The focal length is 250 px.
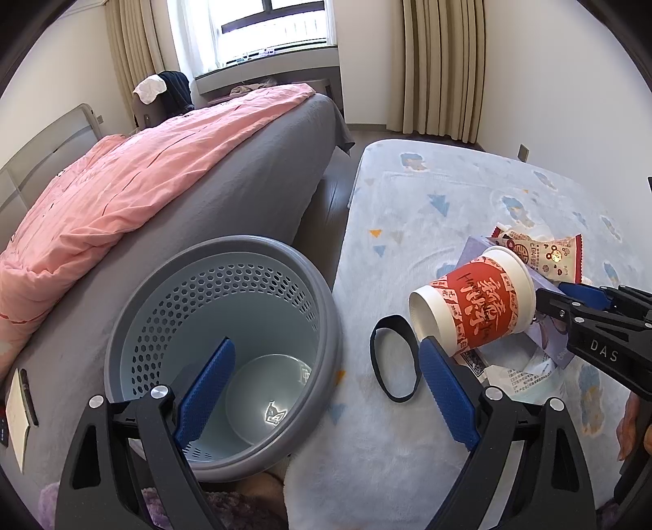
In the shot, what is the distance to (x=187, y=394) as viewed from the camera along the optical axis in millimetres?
68

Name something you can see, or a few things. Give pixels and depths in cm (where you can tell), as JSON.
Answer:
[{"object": "grey sheet", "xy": [253, 179], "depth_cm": 46.9}, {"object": "black elastic band", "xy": [393, 359]}, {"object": "grey perforated trash basket", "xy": [326, 302], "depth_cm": 21.1}, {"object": "pale blue rug", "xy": [448, 196], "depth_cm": 33.6}]

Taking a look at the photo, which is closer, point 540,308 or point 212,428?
point 540,308

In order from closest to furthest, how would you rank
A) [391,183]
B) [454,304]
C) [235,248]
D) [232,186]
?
[454,304]
[235,248]
[391,183]
[232,186]

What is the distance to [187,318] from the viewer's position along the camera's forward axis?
1.049ft

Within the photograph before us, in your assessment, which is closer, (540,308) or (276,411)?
(540,308)

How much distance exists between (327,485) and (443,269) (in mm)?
230

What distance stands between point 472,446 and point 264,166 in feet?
1.857

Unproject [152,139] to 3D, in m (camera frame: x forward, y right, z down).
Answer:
(0.448, -0.445, -0.353)

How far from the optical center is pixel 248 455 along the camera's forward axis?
0.132 m

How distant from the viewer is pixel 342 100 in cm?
162.1

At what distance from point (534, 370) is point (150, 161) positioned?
2.251 ft

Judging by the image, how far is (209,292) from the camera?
1.080 feet

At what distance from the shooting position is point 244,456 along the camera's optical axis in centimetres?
13.1

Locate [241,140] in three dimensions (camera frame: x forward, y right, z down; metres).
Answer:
(0.489, -0.199, -0.318)

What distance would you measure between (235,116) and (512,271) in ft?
2.286

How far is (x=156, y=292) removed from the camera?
0.884 feet

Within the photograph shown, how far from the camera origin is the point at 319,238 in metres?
1.014
